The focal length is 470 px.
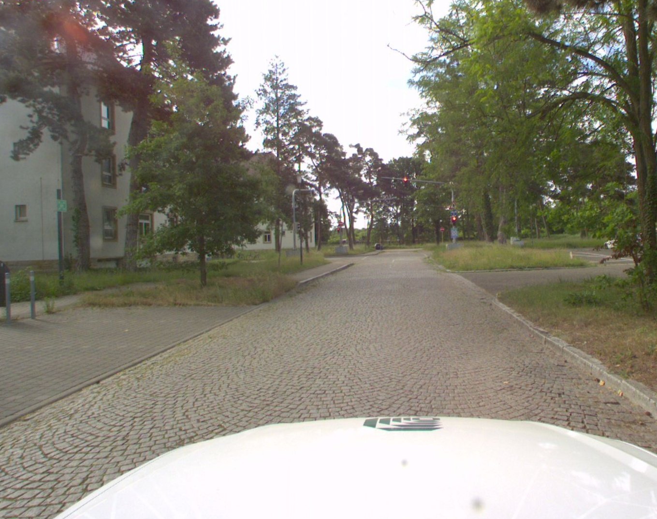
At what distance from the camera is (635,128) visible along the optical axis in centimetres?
811

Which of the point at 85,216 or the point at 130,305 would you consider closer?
the point at 130,305

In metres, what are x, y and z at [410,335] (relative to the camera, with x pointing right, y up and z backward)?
(1.36, -1.18, -7.41)

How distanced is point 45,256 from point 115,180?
272 inches

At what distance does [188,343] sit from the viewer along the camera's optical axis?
865 centimetres

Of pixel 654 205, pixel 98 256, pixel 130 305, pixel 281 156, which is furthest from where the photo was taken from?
pixel 281 156

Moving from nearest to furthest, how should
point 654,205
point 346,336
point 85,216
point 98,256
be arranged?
point 346,336 → point 654,205 → point 85,216 → point 98,256

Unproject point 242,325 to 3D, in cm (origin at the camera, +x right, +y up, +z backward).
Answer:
(-163, -130, -990)

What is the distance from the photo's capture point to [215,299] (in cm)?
1398

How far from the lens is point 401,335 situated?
297 inches

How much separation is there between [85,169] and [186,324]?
23.4 metres

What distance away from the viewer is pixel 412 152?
13.3m

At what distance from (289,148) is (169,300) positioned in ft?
158

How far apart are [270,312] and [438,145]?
21.1 ft

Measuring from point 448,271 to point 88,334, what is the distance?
16843mm

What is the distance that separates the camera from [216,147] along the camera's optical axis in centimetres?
1577

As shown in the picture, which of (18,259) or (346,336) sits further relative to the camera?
(18,259)

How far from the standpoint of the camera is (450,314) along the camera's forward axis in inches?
372

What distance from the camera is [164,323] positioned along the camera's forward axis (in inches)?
429

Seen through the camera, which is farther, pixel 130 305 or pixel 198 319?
pixel 130 305

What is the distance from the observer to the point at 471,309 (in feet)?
33.4

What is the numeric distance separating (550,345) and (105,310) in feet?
36.7

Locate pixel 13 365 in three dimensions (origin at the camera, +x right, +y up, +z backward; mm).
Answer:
(-4455, -1488, -7614)
